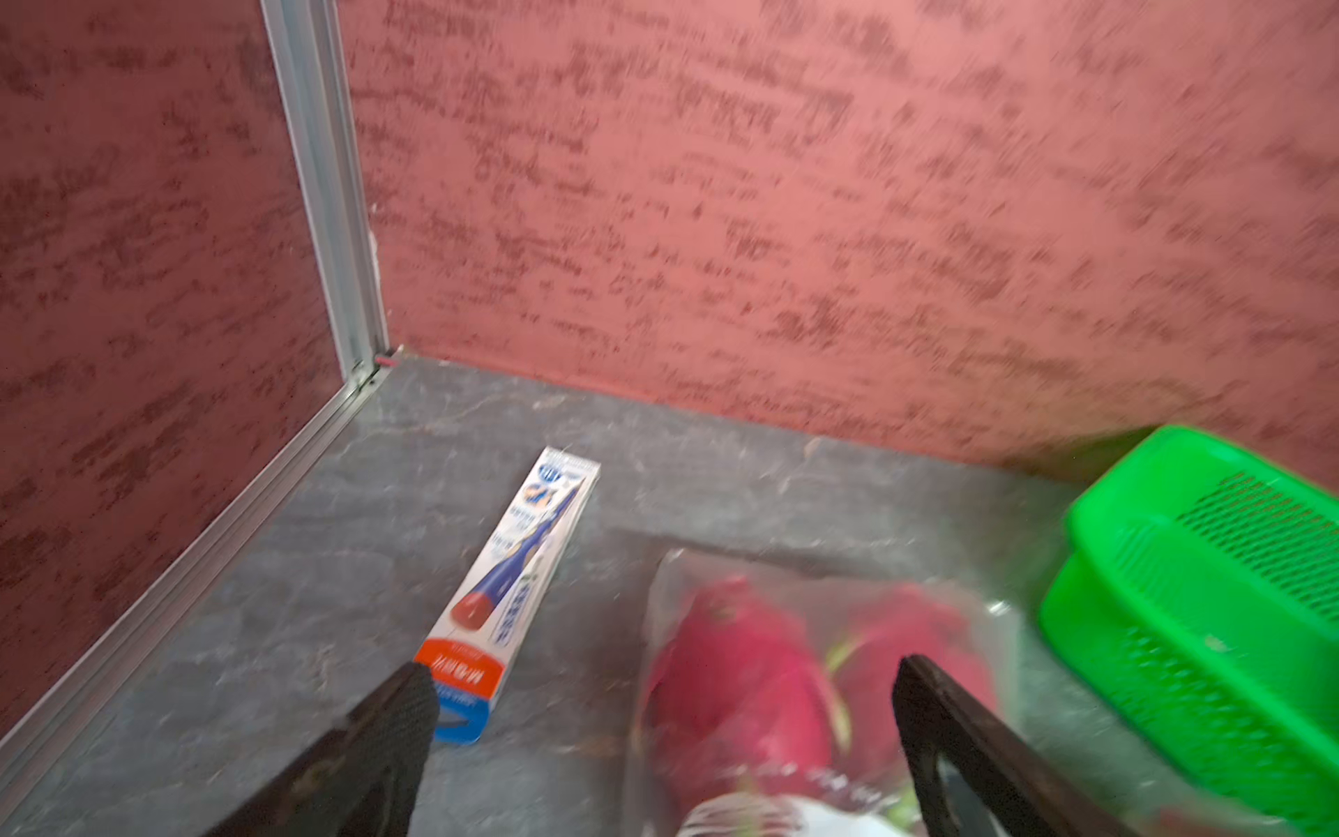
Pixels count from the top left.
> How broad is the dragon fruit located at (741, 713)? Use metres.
0.087
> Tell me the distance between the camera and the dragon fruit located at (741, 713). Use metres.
0.194
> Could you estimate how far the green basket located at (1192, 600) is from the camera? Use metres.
0.438
